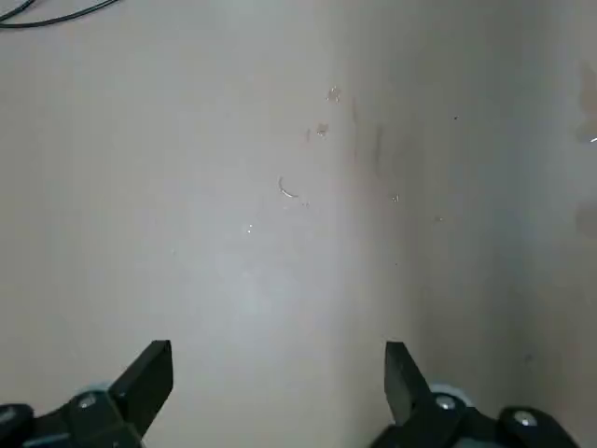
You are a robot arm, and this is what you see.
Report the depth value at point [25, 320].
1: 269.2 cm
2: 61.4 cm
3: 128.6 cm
2
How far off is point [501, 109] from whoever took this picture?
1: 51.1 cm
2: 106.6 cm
1
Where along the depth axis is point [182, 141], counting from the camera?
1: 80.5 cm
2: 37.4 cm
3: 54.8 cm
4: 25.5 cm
3
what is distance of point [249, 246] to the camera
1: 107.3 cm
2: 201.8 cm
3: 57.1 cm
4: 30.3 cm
3
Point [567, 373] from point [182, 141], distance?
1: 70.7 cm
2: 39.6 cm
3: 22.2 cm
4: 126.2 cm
1
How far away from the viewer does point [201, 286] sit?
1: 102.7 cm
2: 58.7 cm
2
